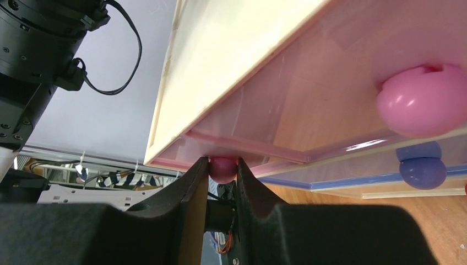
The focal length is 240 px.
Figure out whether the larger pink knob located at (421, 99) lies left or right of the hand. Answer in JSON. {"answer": "right"}
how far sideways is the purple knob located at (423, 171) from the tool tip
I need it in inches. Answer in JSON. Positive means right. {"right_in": 4.1}
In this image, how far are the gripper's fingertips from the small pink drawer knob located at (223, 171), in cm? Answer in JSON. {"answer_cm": 1.5}
